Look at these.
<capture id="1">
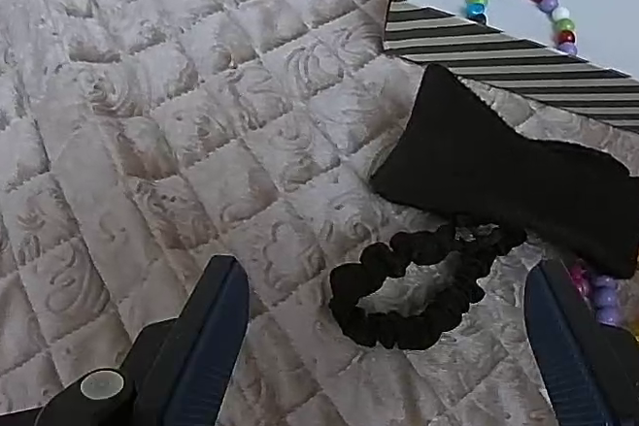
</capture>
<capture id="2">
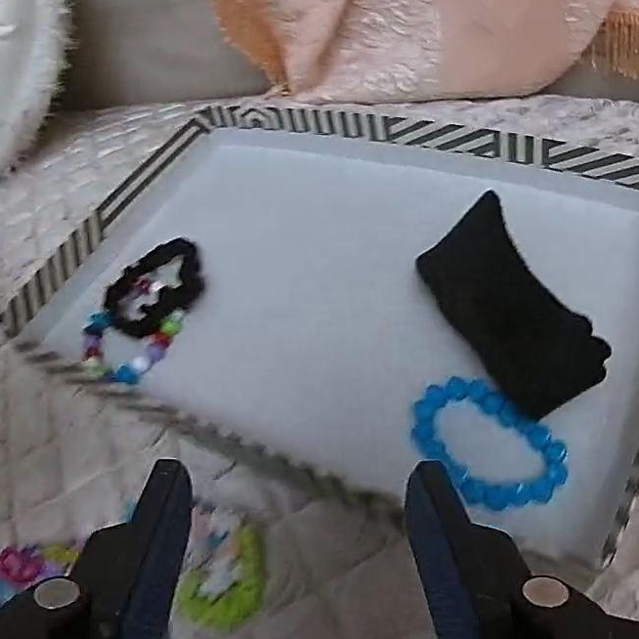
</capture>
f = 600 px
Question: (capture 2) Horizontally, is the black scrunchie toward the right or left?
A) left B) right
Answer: A

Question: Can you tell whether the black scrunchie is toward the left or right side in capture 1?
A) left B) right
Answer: B

